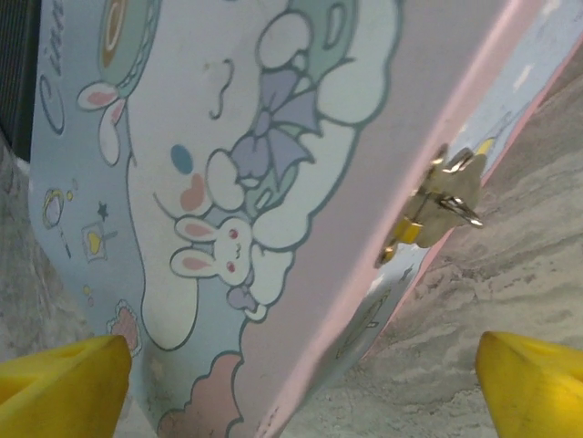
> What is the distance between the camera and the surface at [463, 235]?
112 mm
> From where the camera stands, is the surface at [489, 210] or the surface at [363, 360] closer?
The surface at [489, 210]
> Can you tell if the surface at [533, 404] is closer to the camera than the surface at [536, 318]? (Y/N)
Y
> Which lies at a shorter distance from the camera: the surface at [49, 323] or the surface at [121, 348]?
The surface at [121, 348]
